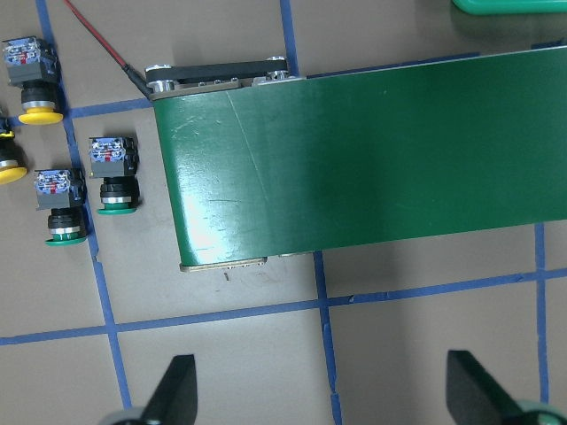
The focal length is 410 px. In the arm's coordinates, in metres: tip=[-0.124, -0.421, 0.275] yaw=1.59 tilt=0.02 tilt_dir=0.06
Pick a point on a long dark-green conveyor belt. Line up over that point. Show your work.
Long dark-green conveyor belt: at (372, 150)
Spot straight below the gripper: (301, 246)
Error right in the picture ≈ 0.063 m
Error up in the picture ≈ 0.083 m
Picture right, in the arm's axes = (cos(yaw), sin(yaw)) = (cos(1.59), sin(1.59)) = (-0.019, 1.000)
Picture up, in the arm's axes = (-sin(yaw), cos(yaw)) = (-1.000, -0.019)
Move = error right * picture right + error up * picture up = 0.063 * (-0.019, 1.000) + 0.083 * (-1.000, -0.019) = (-0.084, 0.061) m
Goal = tip + move = (-0.124, -0.421) + (-0.084, 0.061) = (-0.208, -0.360) m
Length of the move = sqrt((-0.084)^2 + 0.061^2) = 0.104 m
Already lined up (within 0.02 m)? 0.104 >= 0.02, so no
